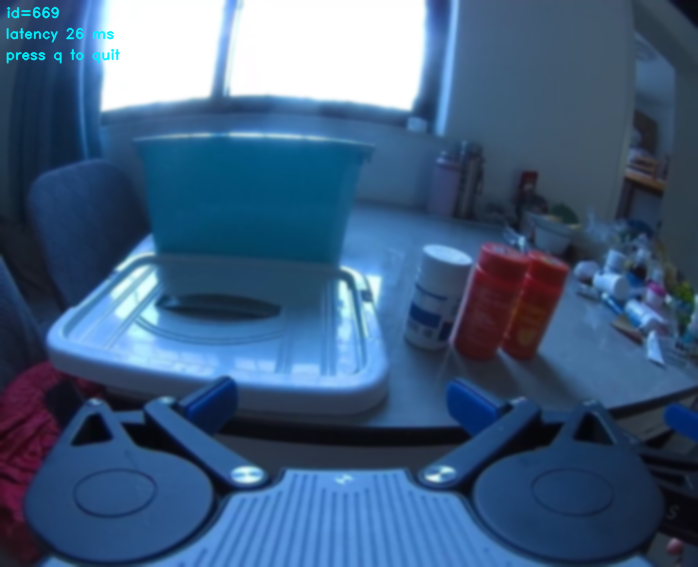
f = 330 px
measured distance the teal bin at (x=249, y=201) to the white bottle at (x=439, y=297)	25cm
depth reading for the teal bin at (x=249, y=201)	38cm
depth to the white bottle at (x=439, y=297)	29cm
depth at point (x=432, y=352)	31cm
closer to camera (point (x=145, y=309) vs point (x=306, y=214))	point (x=145, y=309)
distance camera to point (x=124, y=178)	80cm
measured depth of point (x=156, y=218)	38cm
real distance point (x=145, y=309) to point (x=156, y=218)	16cm
